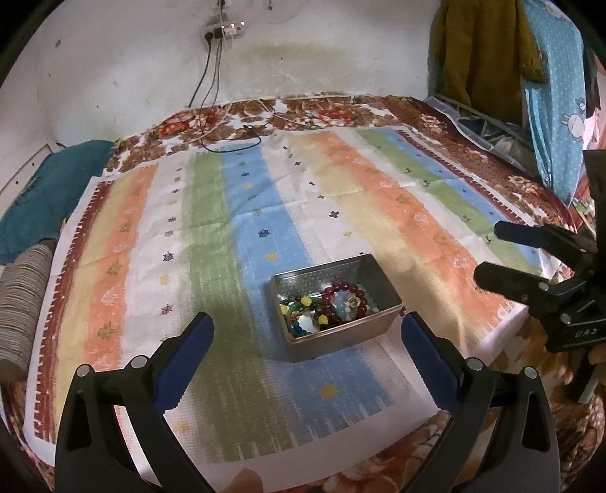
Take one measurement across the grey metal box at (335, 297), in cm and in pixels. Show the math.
Real size ~ 10.9 cm
Edge pixels: (327, 263), (348, 346)
Apparent size = sqrt((348 - 327)**2 + (346 - 263)**2) = 86 px
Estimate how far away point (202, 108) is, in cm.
81.4
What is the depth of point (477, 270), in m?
0.12
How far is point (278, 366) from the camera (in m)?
0.26
